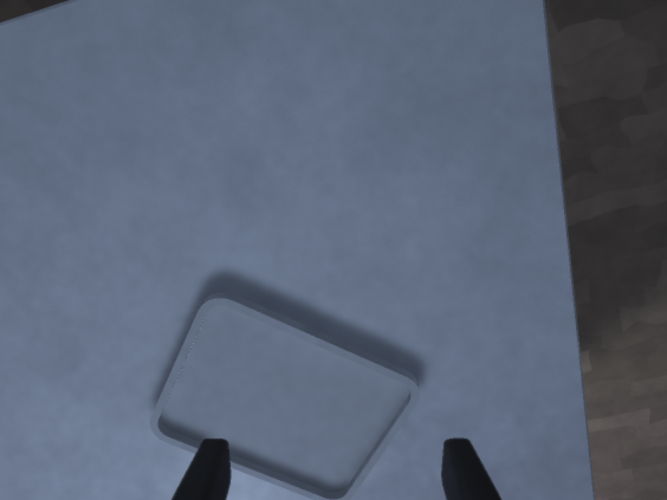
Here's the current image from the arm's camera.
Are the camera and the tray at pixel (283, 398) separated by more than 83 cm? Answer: No.
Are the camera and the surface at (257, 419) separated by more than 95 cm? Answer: No.
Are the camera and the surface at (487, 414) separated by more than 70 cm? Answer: No.
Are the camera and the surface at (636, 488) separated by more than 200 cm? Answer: No.
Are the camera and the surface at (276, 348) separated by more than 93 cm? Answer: No.
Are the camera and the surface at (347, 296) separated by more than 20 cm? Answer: Yes.
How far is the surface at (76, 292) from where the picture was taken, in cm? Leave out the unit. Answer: 37.6
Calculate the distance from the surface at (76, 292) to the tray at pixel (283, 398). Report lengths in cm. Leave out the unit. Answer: 17.6
